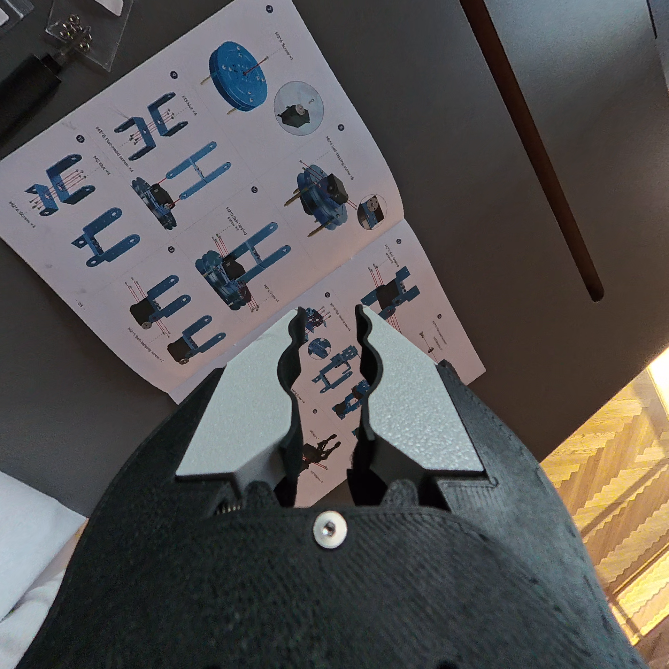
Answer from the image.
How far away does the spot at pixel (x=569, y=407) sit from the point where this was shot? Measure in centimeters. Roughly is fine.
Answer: 39 centimeters
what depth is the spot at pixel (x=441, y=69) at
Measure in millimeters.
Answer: 252 millimeters
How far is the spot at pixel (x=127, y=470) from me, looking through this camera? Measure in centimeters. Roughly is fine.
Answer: 6 centimeters
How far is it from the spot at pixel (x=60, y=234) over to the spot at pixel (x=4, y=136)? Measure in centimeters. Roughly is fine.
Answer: 7 centimeters
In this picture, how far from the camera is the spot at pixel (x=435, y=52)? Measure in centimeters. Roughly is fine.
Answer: 25 centimeters
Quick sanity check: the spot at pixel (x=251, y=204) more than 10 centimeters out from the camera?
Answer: Yes
